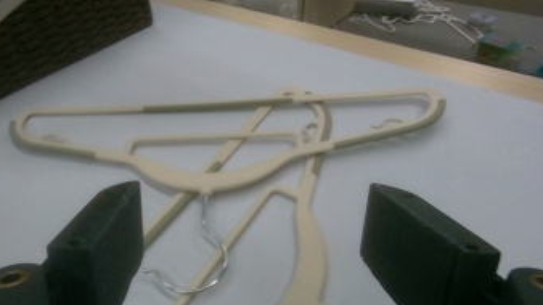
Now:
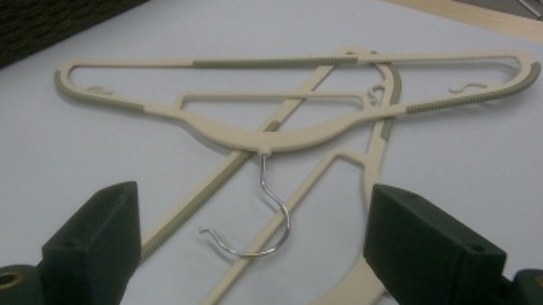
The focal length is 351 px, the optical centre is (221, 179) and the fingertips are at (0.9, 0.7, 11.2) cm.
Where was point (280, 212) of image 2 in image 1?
[219, 249]
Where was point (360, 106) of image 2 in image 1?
[294, 144]
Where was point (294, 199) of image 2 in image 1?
[233, 235]
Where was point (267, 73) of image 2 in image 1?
[211, 115]
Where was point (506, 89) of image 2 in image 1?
[419, 122]
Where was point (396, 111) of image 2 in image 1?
[325, 147]
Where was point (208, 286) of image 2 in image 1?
out of view
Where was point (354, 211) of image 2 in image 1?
[287, 244]
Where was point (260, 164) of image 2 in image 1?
[202, 204]
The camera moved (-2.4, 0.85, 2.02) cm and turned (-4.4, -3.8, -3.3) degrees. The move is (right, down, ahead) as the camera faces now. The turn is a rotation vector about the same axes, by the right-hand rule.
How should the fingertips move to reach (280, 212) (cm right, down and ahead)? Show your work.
Match in image 1: (219, 249)
Lens distortion: small
Corrected for the turn = (219, 249) rotated by (4.4, 3.8, 3.3) degrees = (239, 222)
Disparity in x = 239 - 280 = -41 px
Pixels from centre = 239 - 221 = 18 px
Depth = (focal length × move right - pixels from centre × move ahead) / disparity = (351 × (-2.4) - 18 × 2.02) / (-41) = (-842.4 - 36.36) / (-41) = -878.76 / (-41) = 21.4 cm
Right of the camera = (x - centre x) × depth / focal length = (280 - 221) × 21.4 / 351 = 3.6 cm
Down from the camera = (y - centre y) × depth / focal length = (212 - 179) × 21.4 / 351 = 2.0 cm
Offset = (right, down, depth) - fingertips = (3.6, 2.0, 21.4) - (0.9, 0.7, 11.2) = (2.7, 1.3, 10.2) cm
Would closing now pinch that exact spot? no
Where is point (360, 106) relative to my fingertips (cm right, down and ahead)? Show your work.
Match in image 1: (294, 144)
Lens distortion: small
Corrected for the turn = (294, 144) rotated by (4.4, 3.8, 3.3) degrees = (322, 121)
Disparity in x = 322 - 360 = -38 px
Pixels from centre = 322 - 221 = 101 px
Depth = (focal length × move right - pixels from centre × move ahead) / disparity = (351 × (-2.4) - 101 × 2.02) / (-38) = (-842.4 - 204.02) / (-38) = -1046.42 / (-38) = 27.5 cm
Right of the camera ≈ 11.1 cm
Down from the camera ≈ -5.8 cm
Offset = (right, down, depth) - fingertips = (11.1, -5.8, 27.5) - (0.9, 0.7, 11.2) = (10.2, -6.5, 16.3) cm
Would closing now pinch that exact spot? no
